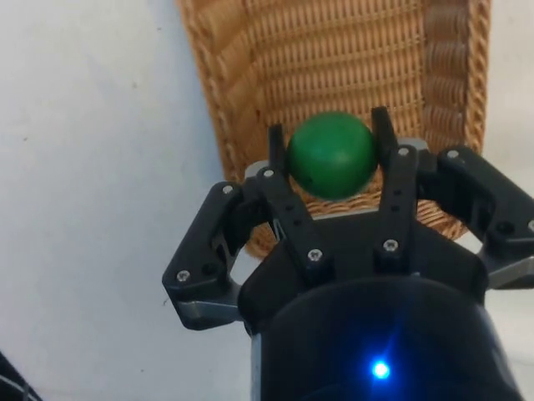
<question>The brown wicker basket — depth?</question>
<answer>approximately 15.3 inches</answer>
